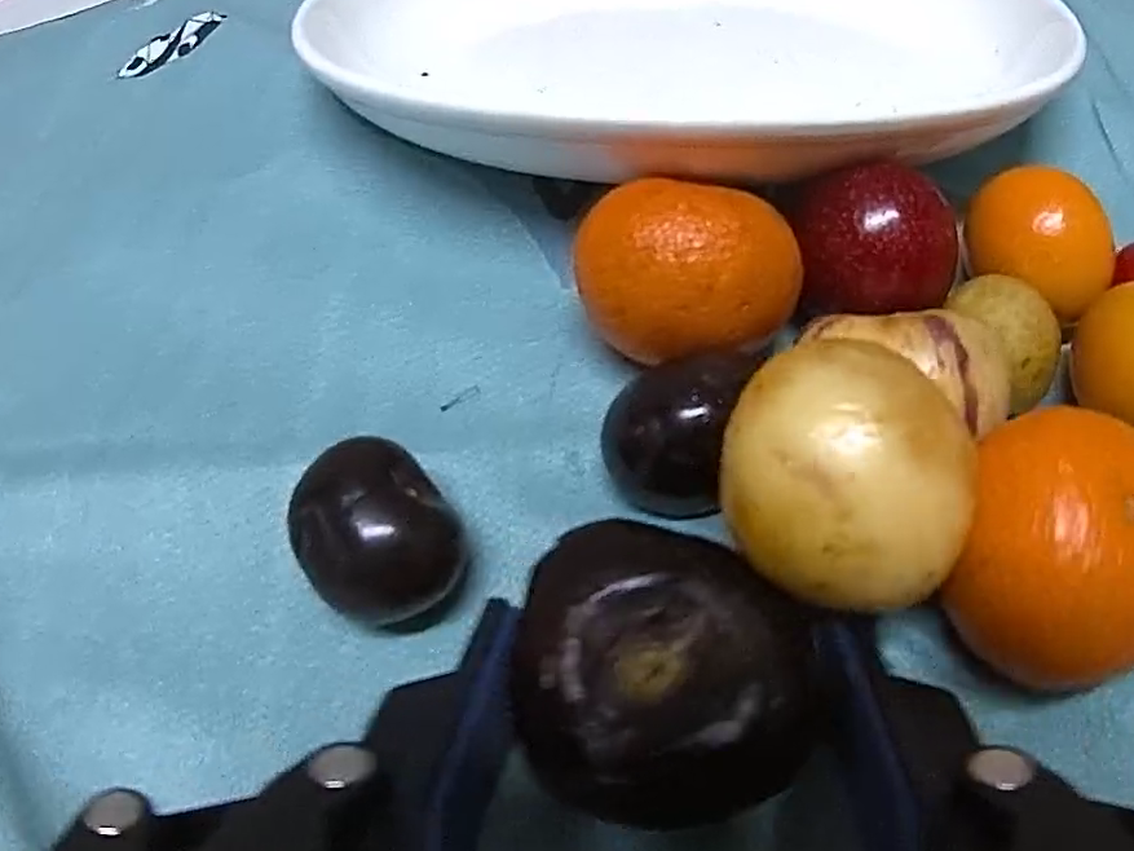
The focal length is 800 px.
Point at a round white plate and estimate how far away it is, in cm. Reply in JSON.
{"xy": [736, 39], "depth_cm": 25.9}
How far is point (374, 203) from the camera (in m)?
0.197
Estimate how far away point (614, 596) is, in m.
0.104
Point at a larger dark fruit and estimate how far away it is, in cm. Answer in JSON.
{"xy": [665, 704], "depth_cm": 9.6}
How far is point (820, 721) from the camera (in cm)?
10.3
